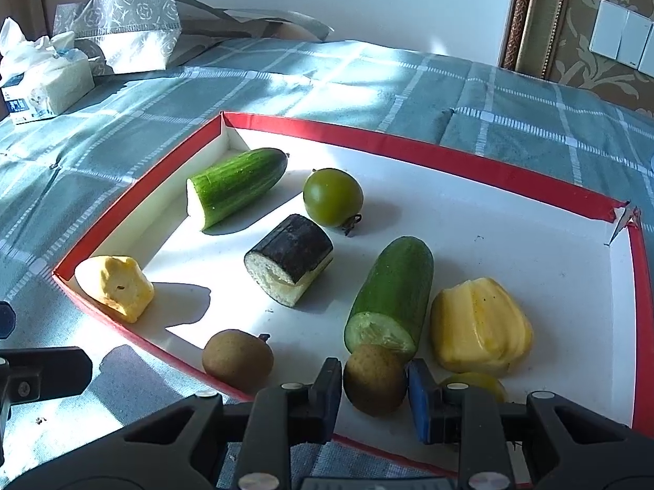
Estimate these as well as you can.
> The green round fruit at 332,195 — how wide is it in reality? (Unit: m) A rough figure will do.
0.04 m.
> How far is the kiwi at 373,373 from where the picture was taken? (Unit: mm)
133 mm.
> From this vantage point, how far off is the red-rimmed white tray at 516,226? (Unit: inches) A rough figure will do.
10 in.
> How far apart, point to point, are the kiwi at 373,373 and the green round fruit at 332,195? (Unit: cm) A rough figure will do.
12 cm.
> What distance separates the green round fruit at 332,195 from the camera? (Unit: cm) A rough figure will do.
22 cm.
